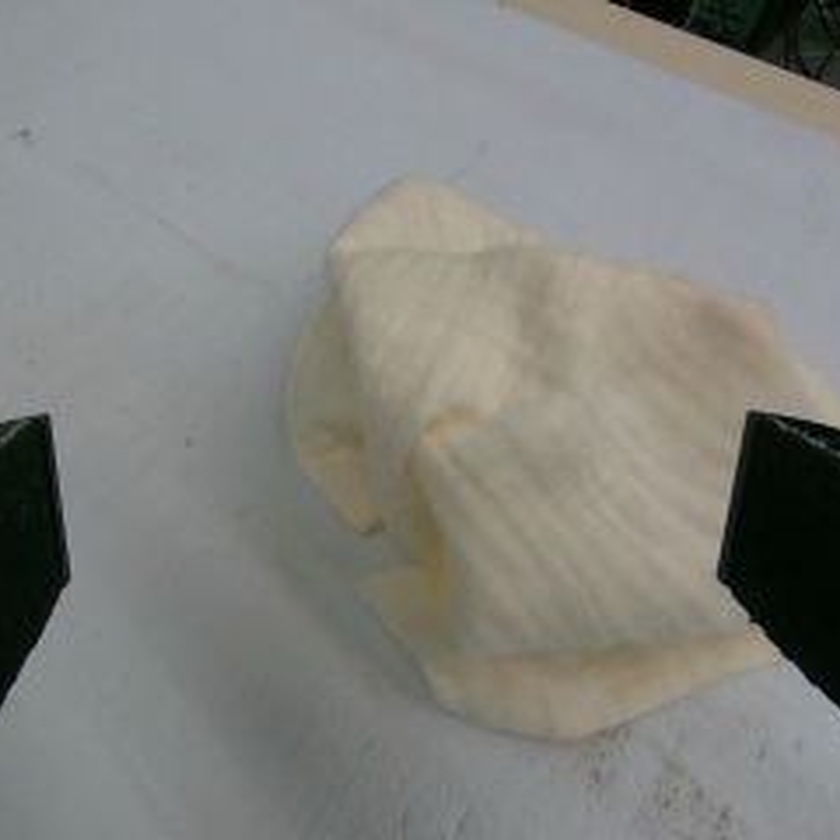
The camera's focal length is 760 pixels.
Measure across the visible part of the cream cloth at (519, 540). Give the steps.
True size ~ 11.3 cm
Opposite edges: (457, 709), (622, 267)
Size in pixels = sqrt((622 - 457)**2 + (709 - 267)**2) = 472 px
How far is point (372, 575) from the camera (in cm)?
22.0
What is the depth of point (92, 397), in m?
0.26
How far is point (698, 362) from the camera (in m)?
0.17
